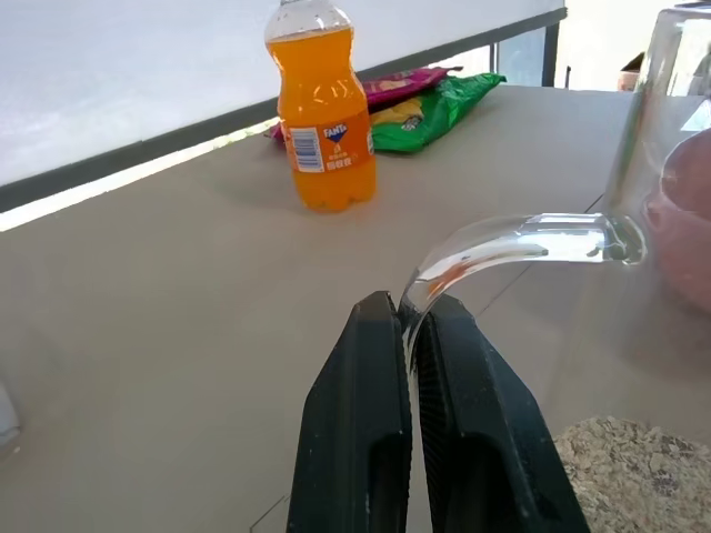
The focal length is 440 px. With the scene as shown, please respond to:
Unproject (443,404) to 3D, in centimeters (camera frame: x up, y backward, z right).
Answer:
(-2.0, -6.4, 1.3)

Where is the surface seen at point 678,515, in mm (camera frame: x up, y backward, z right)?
(-67, -116, 86)

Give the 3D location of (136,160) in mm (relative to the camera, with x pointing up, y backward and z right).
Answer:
(143, -577, -293)

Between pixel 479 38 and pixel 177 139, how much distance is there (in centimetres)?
82.3

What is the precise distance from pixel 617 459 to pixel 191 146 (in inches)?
24.91

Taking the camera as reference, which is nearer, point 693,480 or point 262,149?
point 693,480

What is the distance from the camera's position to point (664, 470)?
4.96 inches

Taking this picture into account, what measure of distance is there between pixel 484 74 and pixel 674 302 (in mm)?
408

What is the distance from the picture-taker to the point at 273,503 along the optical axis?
144 millimetres

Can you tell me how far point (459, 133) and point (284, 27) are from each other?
8.88 inches

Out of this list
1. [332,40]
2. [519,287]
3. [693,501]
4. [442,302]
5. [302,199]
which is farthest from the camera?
[302,199]

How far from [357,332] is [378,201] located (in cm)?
26.6

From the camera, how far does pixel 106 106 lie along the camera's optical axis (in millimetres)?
540

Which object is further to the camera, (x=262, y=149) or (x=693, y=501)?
(x=262, y=149)

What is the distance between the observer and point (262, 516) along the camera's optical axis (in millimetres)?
141

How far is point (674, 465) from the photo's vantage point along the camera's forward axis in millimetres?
127

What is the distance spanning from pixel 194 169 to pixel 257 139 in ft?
0.283

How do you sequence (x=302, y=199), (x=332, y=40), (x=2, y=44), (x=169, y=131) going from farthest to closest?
(x=169, y=131), (x=2, y=44), (x=302, y=199), (x=332, y=40)

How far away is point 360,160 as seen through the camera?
0.313 metres

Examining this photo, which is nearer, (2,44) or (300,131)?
(300,131)

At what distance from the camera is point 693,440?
0.133 m

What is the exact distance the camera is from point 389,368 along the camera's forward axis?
68mm

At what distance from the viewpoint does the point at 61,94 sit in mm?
507
